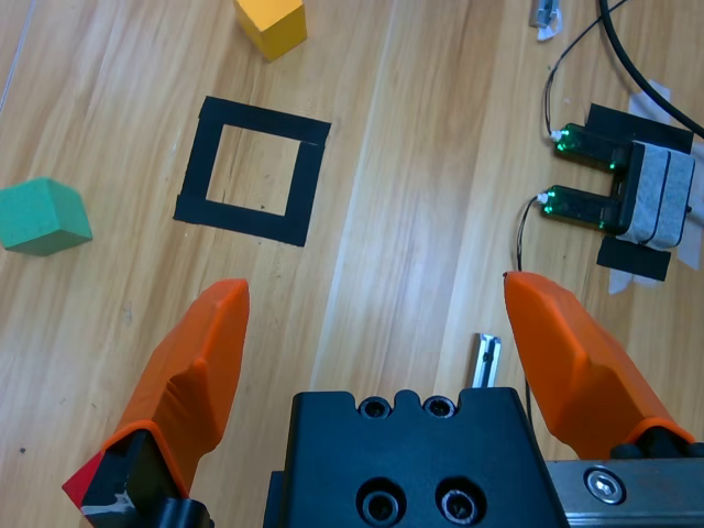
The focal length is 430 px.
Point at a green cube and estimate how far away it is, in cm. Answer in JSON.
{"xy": [42, 217], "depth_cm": 28.8}
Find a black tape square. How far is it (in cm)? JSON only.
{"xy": [264, 118], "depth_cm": 34.2}
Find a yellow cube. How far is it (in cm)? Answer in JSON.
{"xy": [271, 22], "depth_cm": 30.9}
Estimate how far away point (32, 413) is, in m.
0.31
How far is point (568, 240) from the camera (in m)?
0.34
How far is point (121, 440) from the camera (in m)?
0.08
